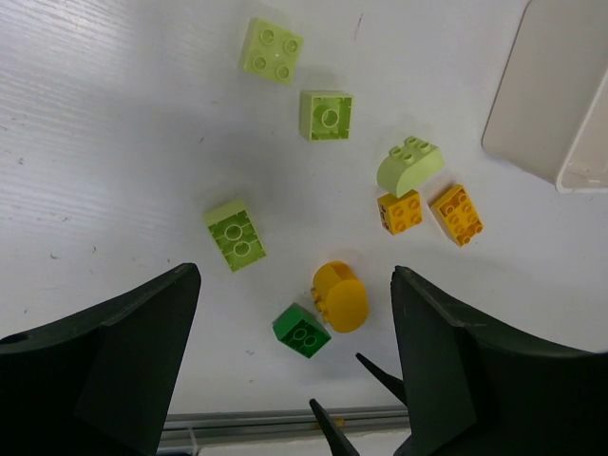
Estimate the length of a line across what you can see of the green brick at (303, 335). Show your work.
Real span ≈ 5.2 cm
Opposite edges: (281, 313), (318, 350)
Apparent span = √((318 - 281)² + (350 - 313)²) = 52 px
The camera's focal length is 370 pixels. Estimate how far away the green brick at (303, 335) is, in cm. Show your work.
Depth = focal length · real span / apparent span = 370 · 5.2 / 52 = 37.0 cm
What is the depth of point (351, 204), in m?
0.326
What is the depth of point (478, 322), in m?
0.086
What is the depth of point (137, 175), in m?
0.252
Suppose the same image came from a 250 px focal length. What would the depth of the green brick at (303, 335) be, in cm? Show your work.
Depth = focal length · real span / apparent span = 250 · 5.2 / 52 = 25.0 cm
